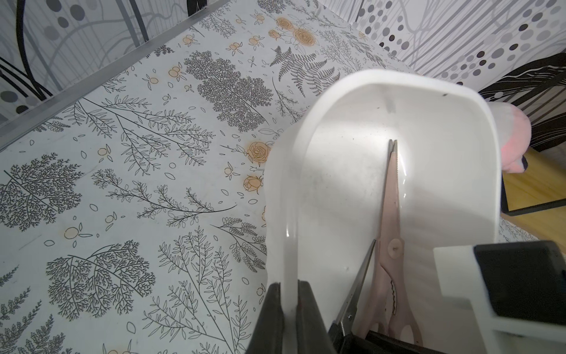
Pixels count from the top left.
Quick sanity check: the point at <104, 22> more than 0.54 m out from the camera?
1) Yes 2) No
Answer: 2)
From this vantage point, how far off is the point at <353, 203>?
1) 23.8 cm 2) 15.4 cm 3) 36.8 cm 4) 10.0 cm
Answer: 2)
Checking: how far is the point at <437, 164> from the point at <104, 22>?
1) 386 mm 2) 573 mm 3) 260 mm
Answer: 1)
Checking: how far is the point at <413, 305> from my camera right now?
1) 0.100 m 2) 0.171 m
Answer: 2)
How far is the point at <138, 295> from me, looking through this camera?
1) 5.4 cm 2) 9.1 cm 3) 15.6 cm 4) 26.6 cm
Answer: 3)
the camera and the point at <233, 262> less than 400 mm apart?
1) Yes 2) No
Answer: 1)
